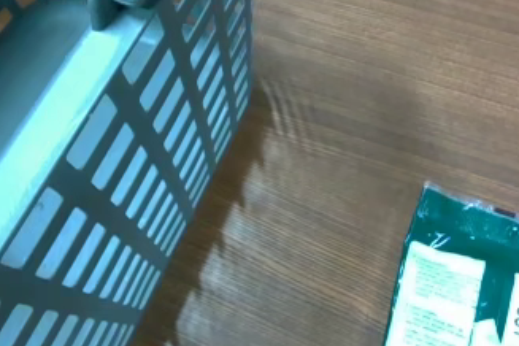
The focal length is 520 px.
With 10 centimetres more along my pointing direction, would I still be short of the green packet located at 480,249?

Yes.

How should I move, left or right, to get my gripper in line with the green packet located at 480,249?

right

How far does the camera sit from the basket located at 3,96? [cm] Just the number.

43.4

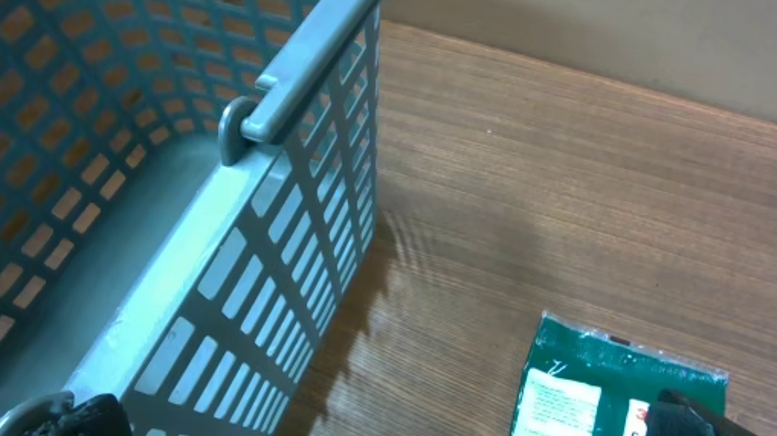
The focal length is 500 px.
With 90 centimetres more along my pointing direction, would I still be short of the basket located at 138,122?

No.

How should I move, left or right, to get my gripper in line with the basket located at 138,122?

left

